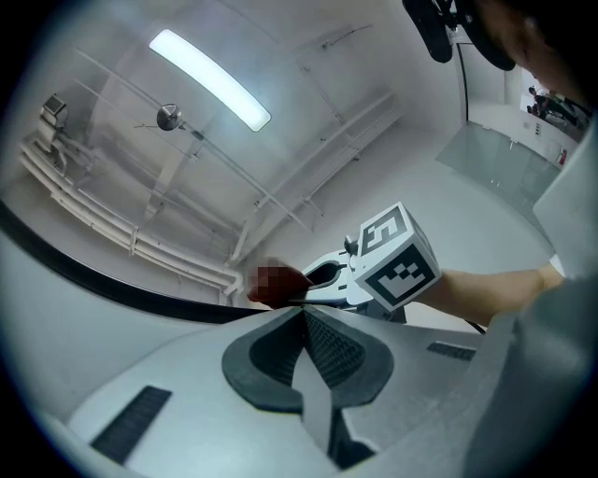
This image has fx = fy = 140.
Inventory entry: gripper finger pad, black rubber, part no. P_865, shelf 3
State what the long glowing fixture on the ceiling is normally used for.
It is used to light up the room.
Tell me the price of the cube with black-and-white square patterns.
Can't tell its price from the photo
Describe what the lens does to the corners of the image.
It leaves them dark, with fisheye distortion
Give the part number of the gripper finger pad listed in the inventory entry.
P_865
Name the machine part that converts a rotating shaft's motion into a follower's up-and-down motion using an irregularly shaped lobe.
A cam
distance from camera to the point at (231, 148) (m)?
about 1.49 m
